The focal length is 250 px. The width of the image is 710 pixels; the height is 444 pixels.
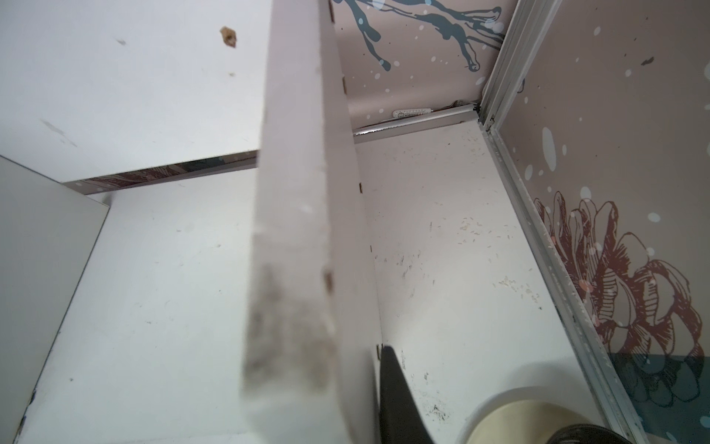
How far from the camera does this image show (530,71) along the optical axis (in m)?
0.407

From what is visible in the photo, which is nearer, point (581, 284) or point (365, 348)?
point (365, 348)

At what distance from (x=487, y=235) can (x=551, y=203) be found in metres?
0.126

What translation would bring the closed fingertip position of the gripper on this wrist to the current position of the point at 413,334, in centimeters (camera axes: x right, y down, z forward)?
(8.2, 10.1, 26.0)

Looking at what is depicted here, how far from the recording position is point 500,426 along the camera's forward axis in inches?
11.66

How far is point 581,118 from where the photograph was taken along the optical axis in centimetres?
33.4

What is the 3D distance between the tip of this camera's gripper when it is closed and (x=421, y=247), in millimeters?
328

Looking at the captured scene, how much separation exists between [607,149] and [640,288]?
161mm

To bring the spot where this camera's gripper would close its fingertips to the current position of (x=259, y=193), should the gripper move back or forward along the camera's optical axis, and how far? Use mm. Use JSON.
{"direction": "back", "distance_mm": 41}

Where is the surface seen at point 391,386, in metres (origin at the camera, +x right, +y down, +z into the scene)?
(0.010, 0.041, 0.067)

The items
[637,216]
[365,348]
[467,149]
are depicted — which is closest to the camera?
[365,348]

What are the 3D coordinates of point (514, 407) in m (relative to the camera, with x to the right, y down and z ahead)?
(0.194, 0.212, 0.302)

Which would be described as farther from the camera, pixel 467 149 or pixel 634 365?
pixel 467 149

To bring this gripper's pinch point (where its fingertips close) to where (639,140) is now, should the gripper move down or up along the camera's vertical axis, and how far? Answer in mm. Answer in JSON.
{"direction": "up", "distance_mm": 131}

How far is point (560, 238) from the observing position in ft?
1.345

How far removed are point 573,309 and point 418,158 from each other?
0.336 metres

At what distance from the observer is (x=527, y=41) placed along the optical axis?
39.1 cm

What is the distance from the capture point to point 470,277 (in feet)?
1.239

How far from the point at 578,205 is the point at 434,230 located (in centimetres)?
20.4

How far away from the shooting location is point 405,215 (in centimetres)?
43.1

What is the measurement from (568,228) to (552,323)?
14.3 centimetres

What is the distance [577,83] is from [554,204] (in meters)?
0.169

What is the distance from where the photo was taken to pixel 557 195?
399 millimetres

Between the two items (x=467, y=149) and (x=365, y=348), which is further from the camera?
(x=467, y=149)

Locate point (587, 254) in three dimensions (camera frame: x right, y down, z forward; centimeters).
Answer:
(33.9, 4.7, 36.2)

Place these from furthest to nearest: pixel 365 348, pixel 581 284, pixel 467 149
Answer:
pixel 467 149
pixel 581 284
pixel 365 348

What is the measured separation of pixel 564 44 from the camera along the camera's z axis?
33.9 centimetres
